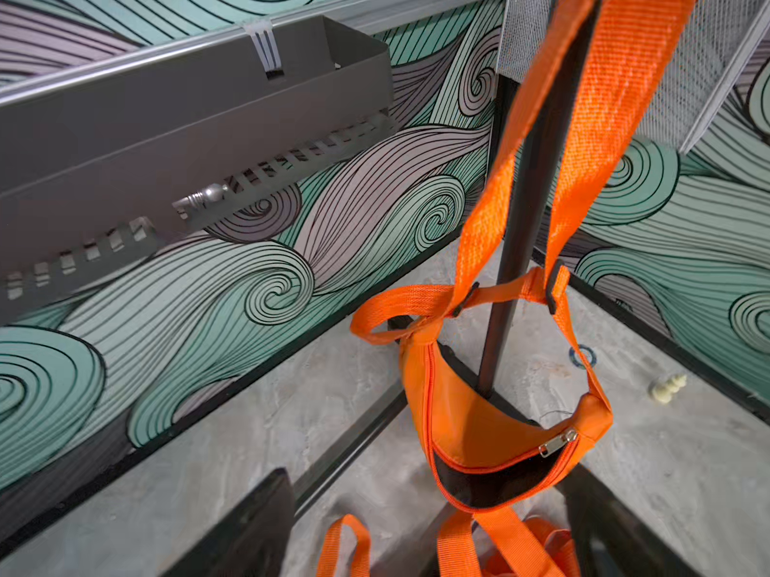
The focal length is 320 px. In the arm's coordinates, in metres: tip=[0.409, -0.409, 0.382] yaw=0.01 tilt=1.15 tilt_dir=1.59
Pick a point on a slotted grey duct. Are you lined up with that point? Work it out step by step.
Slotted grey duct: at (726, 27)
Where the gripper would land if it went straight down: (440, 547)
Error right in the picture ≈ 0.263 m
Error up in the picture ≈ 0.323 m
Picture right, in the arm's axes = (cos(yaw), sin(yaw)) = (cos(0.01), sin(0.01)) = (1.000, 0.010)
Picture up, in the arm's axes = (-sin(yaw), cos(yaw)) = (-0.010, 1.000)
Move = error right * picture right + error up * picture up = 0.263 * (1.000, 0.010) + 0.323 * (-0.010, 1.000) = (0.260, 0.326) m
Goal = tip + move = (0.409, -0.409) + (0.260, 0.326) = (0.669, -0.083) m
Length of the move = sqrt(0.260^2 + 0.326^2) = 0.417 m
Lined up (within 0.02 m)? 0.417 >= 0.02, so no
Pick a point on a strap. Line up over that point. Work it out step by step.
Strap: at (332, 542)
Where the gripper would land if it went straight down: (440, 547)
Error right in the picture ≈ -0.125 m
Error up in the picture ≈ 0.007 m
Picture right, in the arm's axes = (cos(yaw), sin(yaw)) = (cos(0.01), sin(0.01)) = (1.000, 0.010)
Picture up, in the arm's axes = (-sin(yaw), cos(yaw)) = (-0.010, 1.000)
Move = error right * picture right + error up * picture up = -0.125 * (1.000, 0.010) + 0.007 * (-0.010, 1.000) = (-0.125, 0.006) m
Goal = tip + move = (0.409, -0.409) + (-0.125, 0.006) = (0.284, -0.403) m
Length of the move = sqrt((-0.125)^2 + 0.006^2) = 0.125 m
Lined up before the move (within 0.02 m)? 0.125 >= 0.02, so no
